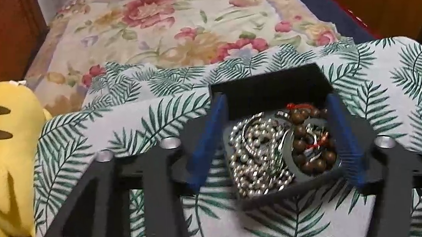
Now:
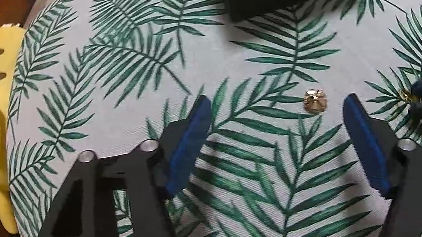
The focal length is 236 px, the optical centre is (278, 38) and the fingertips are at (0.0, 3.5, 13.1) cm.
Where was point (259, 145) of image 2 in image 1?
out of view
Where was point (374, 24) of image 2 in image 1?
[363, 212]
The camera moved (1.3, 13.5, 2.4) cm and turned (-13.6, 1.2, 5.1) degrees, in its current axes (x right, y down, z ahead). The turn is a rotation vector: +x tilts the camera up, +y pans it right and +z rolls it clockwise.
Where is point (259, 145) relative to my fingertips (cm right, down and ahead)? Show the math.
In image 1: out of view, so can't triangulate
Depth by eye ~ 13.0 cm
Right of the camera ~ -1.1 cm
Down from the camera ~ 6.4 cm
From the fingertips = (right, down, depth) - fingertips = (-1.1, 6.4, 13.0) - (0.0, 3.5, 13.1) = (-1.1, 2.9, -0.1) cm
Would the fingertips close on that exact spot? no
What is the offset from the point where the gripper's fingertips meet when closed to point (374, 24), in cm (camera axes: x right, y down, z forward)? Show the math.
In image 1: (363, 212)
Lens distortion: too large to triangulate
Depth by eye ~ 19.5 cm
Right of the camera ~ 8.5 cm
Down from the camera ~ -1.2 cm
From the fingertips = (right, down, depth) - fingertips = (8.5, -1.2, 19.5) - (0.0, 3.5, 13.1) = (8.5, -4.7, 6.4) cm
Would the fingertips close on that exact spot? no
